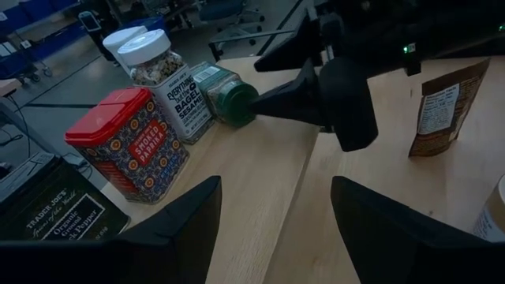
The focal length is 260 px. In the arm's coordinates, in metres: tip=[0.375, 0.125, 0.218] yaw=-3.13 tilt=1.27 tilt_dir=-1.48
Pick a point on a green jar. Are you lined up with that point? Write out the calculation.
Green jar: at (229, 94)
Where the gripper would land if lowered vertically: below the image
Offset right in the image ≈ -0.042 m
Offset up in the image ≈ 0.157 m
Image right, in the arm's axes = (cos(yaw), sin(yaw)) = (cos(-3.13), sin(-3.13)) = (-1.000, -0.012)
Image up, in the arm's axes = (-sin(yaw), cos(yaw)) = (0.012, -1.000)
Move = offset right · image right + offset up · image up = -0.042 · (-1.000, -0.012) + 0.157 · (0.012, -1.000) = (0.044, -0.156) m
Goal = tip + move = (0.375, 0.125) + (0.044, -0.156) = (0.419, -0.031) m
Length of the move = √(0.044² + (-0.156)²) = 0.162 m
Lined up (within 0.02 m)? 0.162 ≥ 0.02, so no
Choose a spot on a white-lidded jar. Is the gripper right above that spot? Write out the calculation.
White-lidded jar: at (160, 73)
Where the gripper would land if lowered vertically: below the image
Offset right in the image ≈ -0.090 m
Offset up in the image ≈ 0.140 m
Image right, in the arm's axes = (cos(yaw), sin(yaw)) = (cos(-3.13), sin(-3.13)) = (-1.000, -0.012)
Image up, in the arm's axes = (-sin(yaw), cos(yaw)) = (0.012, -1.000)
Move = offset right · image right + offset up · image up = -0.090 · (-1.000, -0.012) + 0.140 · (0.012, -1.000) = (0.092, -0.139) m
Goal = tip + move = (0.375, 0.125) + (0.092, -0.139) = (0.467, -0.014) m
Length of the move = √(0.092² + (-0.139)²) = 0.167 m
Lined up (within 0.02 m)? 0.167 ≥ 0.02, so no
